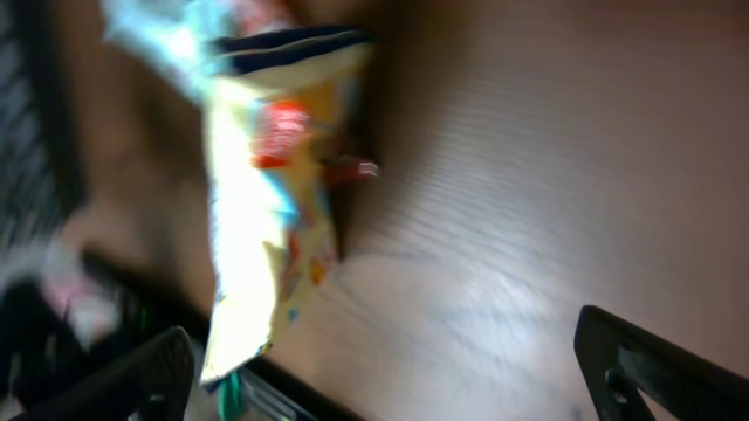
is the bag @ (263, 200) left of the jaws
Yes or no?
yes
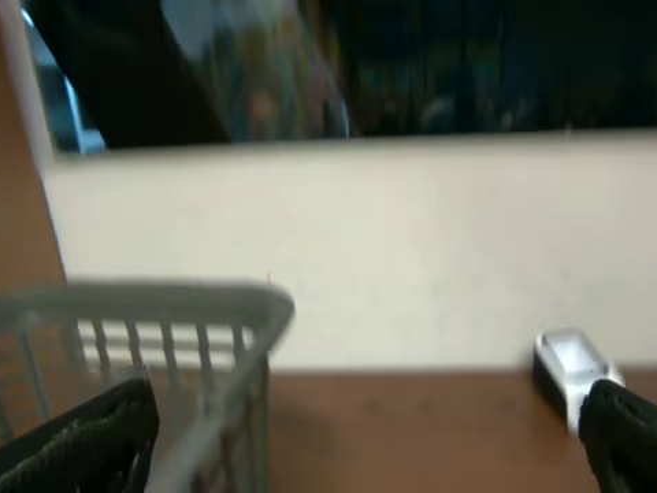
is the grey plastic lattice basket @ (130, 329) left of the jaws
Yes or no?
yes
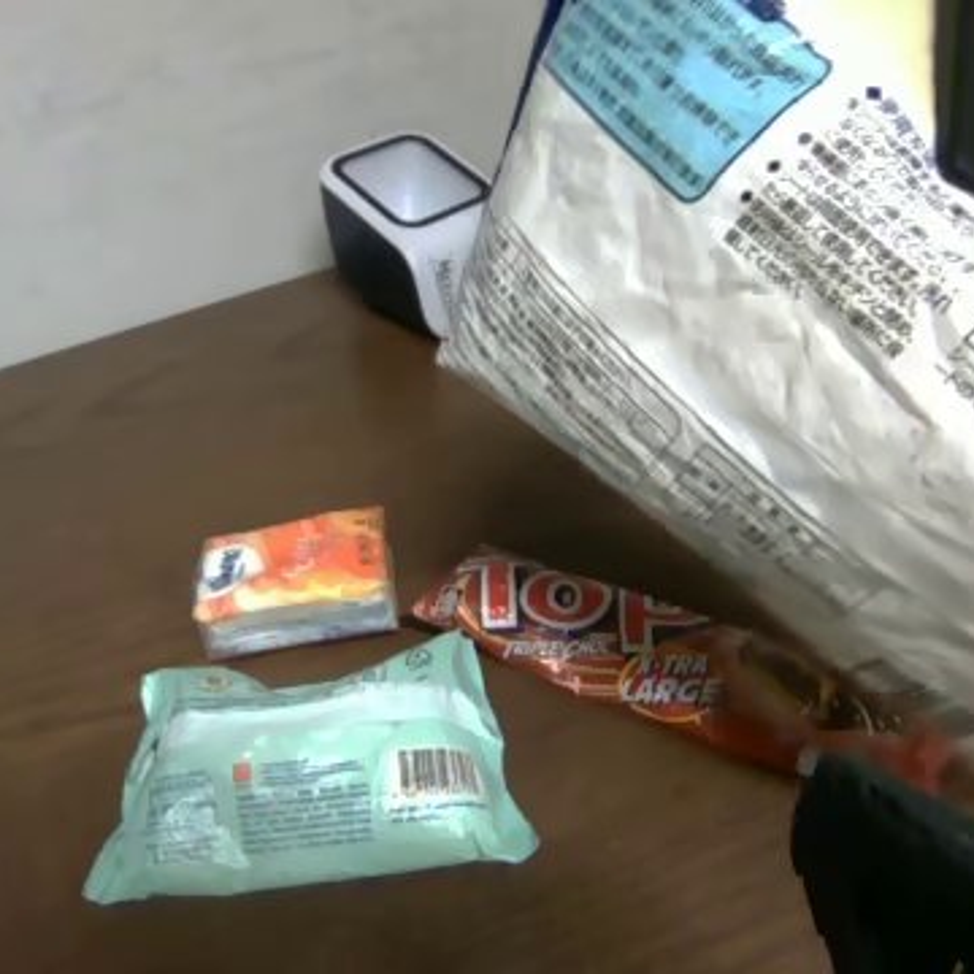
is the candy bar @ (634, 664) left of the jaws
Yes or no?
no
